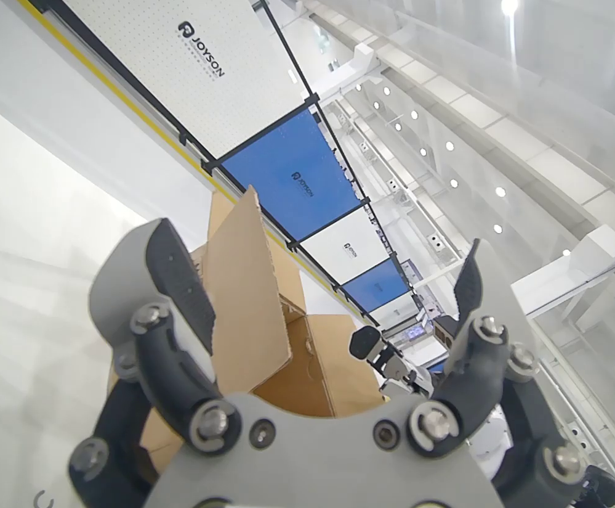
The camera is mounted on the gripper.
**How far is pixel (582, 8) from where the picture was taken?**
Maybe 14.7ft.

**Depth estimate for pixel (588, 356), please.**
It's 25.1ft away.

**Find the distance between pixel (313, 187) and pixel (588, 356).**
My estimate is 31.9ft.

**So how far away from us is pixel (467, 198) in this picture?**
Depth: 28.8ft.

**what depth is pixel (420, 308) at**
That's 20.8ft.

